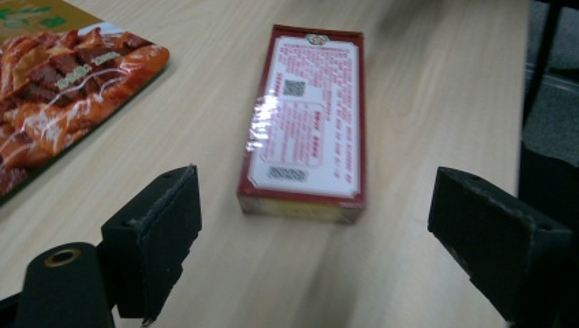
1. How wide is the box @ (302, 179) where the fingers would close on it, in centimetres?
6 cm.
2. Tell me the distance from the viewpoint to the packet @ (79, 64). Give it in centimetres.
19 cm.
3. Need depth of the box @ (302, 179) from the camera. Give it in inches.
5 in.
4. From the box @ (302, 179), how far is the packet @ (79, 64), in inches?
6 in.
